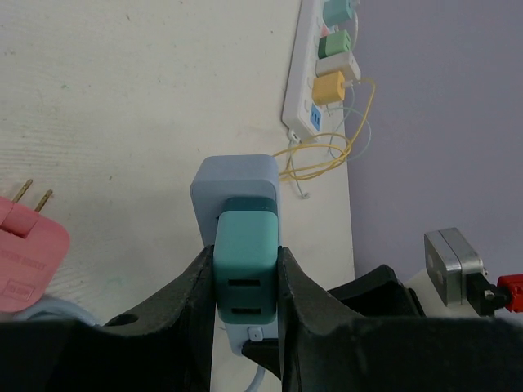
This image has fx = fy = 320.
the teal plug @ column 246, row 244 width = 24 mm
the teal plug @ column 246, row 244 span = 55 mm
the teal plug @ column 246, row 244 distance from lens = 126 mm
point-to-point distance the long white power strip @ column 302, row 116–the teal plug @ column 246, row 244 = 364 mm
